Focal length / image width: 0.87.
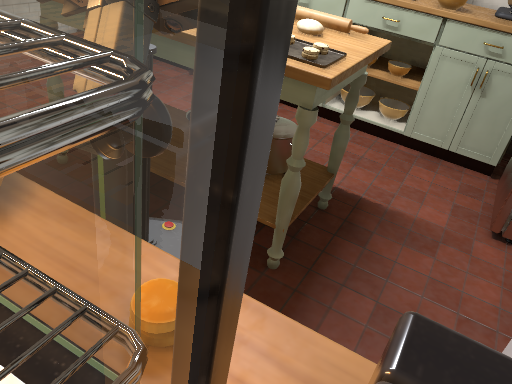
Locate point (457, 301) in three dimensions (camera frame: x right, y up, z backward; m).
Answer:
(0.843, -0.458, -1.867)

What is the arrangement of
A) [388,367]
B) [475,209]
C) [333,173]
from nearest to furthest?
[388,367] → [333,173] → [475,209]

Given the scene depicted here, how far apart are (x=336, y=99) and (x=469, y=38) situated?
1.01 metres

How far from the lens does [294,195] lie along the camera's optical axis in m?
1.65

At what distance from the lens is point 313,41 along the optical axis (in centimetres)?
167.1

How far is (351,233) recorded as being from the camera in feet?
7.08

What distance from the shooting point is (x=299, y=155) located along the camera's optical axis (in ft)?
5.15

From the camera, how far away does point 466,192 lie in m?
2.68

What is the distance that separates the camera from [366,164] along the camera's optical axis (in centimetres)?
278.9

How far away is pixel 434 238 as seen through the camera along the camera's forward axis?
2.23 metres

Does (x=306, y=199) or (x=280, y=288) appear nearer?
(x=280, y=288)

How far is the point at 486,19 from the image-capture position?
2518mm

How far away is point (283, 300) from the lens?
172.6 centimetres

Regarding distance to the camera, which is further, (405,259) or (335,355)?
(405,259)

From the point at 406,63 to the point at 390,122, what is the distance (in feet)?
1.35

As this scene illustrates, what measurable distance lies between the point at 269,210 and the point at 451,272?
0.90m

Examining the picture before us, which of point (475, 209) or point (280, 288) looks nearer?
point (280, 288)

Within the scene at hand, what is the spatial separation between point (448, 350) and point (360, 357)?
348 millimetres

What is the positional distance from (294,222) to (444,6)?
1619 mm

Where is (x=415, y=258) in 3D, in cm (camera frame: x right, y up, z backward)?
(73.9, -30.8, -206.8)

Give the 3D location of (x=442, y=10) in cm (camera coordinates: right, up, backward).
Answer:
(107.4, 104.5, -257.0)

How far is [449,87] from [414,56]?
0.66 meters

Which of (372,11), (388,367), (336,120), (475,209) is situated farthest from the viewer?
(336,120)
